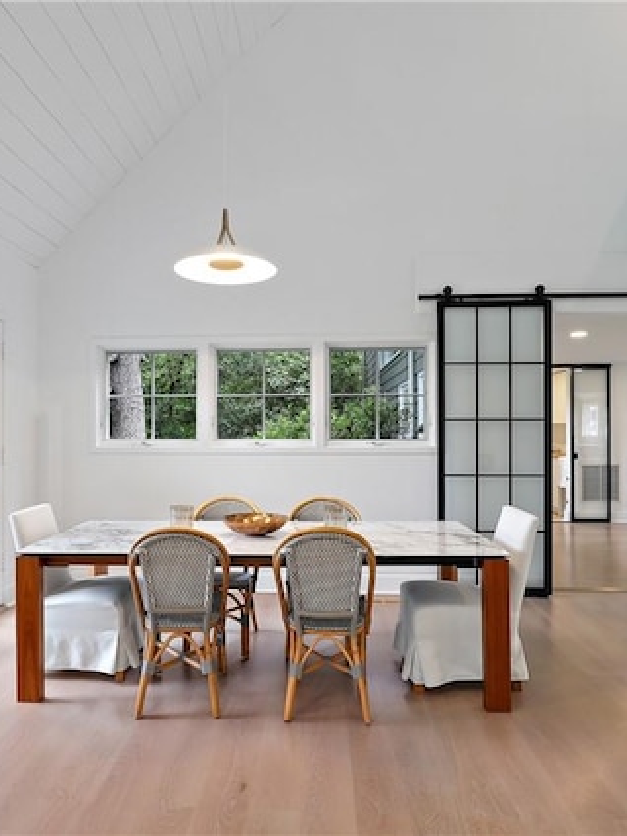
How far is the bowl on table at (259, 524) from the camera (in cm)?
321.8
